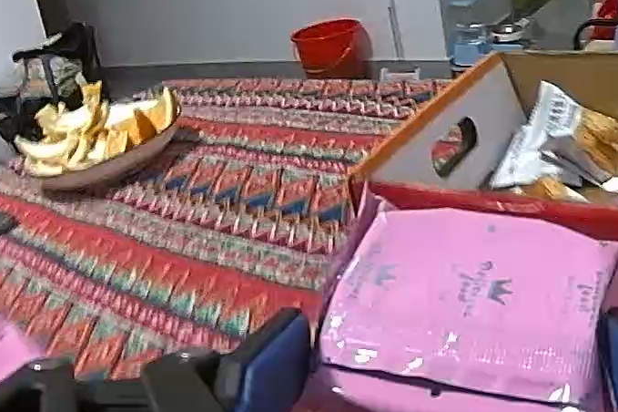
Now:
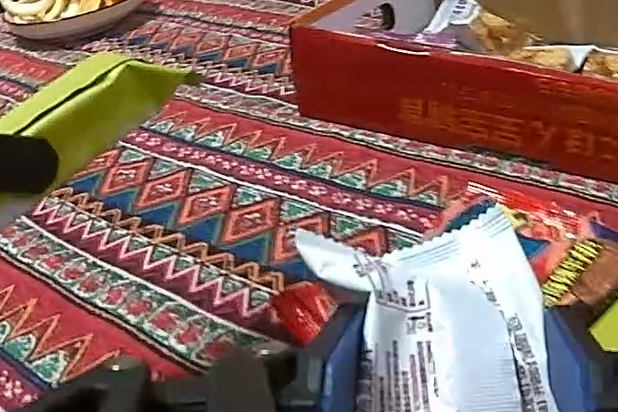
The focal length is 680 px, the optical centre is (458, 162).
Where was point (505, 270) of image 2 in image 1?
out of view
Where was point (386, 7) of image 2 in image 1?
[465, 123]
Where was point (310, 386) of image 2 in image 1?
on the gripper
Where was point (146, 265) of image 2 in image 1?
out of view
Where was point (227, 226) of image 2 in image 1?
out of view
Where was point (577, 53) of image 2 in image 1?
out of view
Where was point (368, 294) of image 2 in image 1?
out of view
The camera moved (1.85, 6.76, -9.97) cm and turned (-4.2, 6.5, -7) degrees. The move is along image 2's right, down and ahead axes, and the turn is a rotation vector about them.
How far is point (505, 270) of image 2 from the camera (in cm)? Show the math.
Match in image 1: out of view, so can't triangulate
Depth by eye ≈ 15.4 cm
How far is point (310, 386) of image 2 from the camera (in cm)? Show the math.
Match in image 1: it moves with the camera, so can't triangulate
Depth by eye ≈ 9.5 cm
